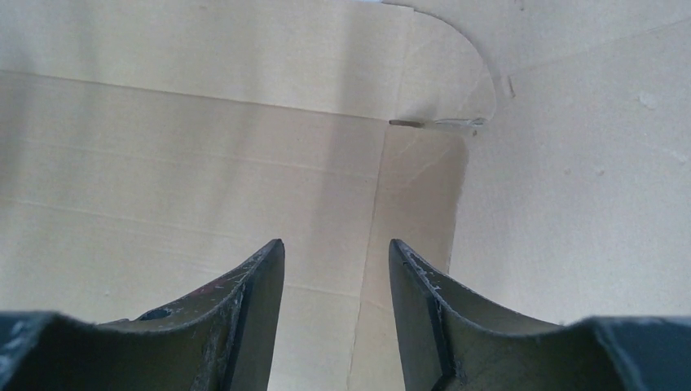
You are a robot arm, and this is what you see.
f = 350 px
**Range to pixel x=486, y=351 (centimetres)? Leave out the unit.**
4.9

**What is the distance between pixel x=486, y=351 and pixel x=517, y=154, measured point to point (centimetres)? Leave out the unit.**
17.8

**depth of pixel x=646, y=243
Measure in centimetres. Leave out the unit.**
20.7

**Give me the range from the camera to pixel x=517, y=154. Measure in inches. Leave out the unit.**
7.9

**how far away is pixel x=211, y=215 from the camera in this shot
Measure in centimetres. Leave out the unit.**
22.9

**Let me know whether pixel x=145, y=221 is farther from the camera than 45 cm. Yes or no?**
No

